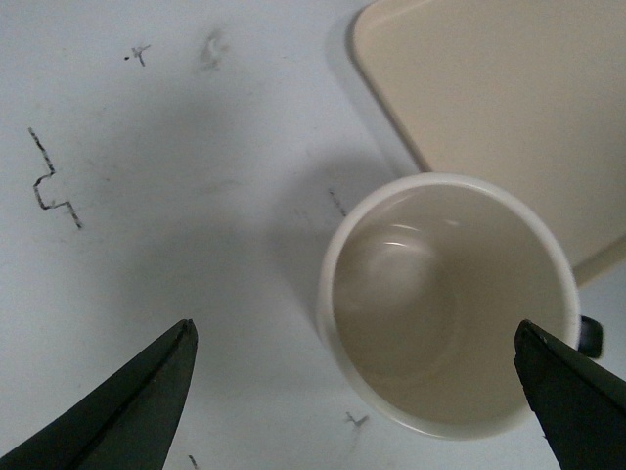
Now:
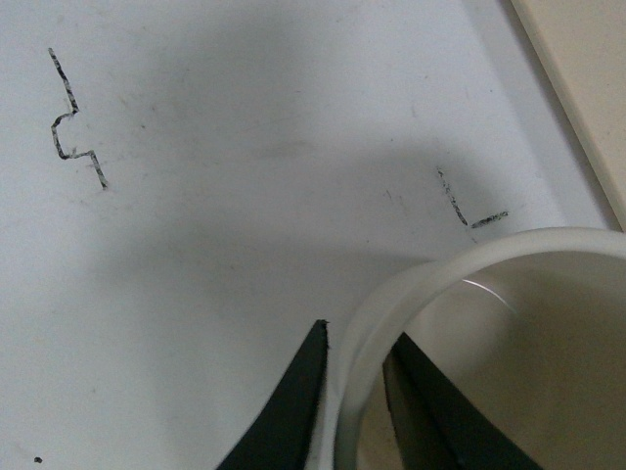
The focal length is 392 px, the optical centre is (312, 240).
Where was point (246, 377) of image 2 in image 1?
[203, 359]
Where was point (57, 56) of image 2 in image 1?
[36, 133]
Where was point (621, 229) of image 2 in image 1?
[460, 219]
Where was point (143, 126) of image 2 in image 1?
[108, 179]
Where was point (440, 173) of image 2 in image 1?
[331, 193]
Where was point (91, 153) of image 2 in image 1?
[67, 203]
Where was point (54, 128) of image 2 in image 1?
[36, 187]
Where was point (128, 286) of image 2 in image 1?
[104, 300]
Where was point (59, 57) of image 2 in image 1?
[37, 134]
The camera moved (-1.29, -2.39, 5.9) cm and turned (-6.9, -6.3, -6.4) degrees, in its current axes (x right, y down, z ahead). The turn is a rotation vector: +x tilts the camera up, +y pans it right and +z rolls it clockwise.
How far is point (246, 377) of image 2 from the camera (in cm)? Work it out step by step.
In image 1: (203, 359)
Lens distortion: small
Without the rotation = (203, 359) rotated by (6.9, 6.3, 6.4) degrees = (241, 297)
Shift in y = 297 - 377 = -80 px
Pixels from centre = 297 - 240 = 57 px
Depth = (focal length * move down - pixels from centre * move ahead) / shift = (392 * (-2.39) - 57 * 5.9) / (-80) = (-936.88 - 336.3) / (-80) = -1273.18 / (-80) = 15.9 cm
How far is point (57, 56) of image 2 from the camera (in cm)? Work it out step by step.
In image 1: (36, 133)
Lens distortion: small
Without the rotation = (36, 133) rotated by (6.9, 6.3, 6.4) degrees = (101, 62)
Shift in x = 101 - 57 = 44 px
Pixels from centre = 101 - 312 = -211 px
Depth = (focal length * move right - pixels from centre * move ahead) / shift = (392 * (-1.29) - (-211) * 5.9) / 44 = (-505.68 - (-1244.9)) / 44 = 739.22 / 44 = 16.8 cm
